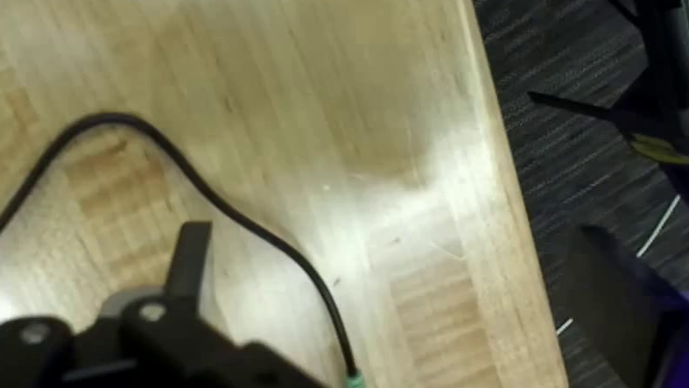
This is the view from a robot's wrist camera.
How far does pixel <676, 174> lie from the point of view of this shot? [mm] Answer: 484mm
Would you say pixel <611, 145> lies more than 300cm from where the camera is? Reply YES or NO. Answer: NO
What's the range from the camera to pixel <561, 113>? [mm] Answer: 1310mm
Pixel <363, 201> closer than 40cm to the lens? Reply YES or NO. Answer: YES
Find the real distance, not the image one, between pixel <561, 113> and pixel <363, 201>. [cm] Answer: 119.0cm
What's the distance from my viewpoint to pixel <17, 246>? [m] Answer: 0.183m
